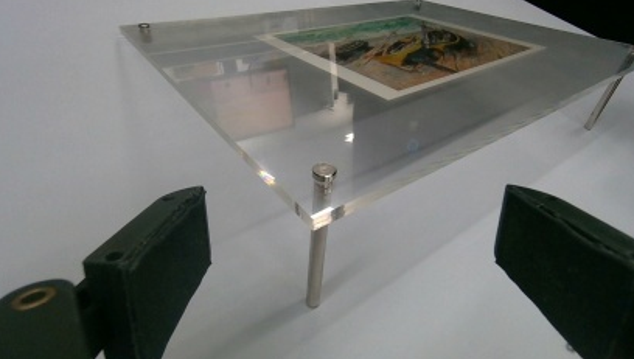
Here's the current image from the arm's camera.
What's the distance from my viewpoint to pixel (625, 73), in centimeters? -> 21.9 cm.
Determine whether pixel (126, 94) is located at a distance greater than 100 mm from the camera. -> Yes.
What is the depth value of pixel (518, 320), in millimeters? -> 159 mm.
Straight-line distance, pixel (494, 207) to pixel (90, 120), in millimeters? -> 245 mm.
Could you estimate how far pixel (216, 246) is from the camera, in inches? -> 6.1 in.
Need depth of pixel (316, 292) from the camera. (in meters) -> 0.139 m.
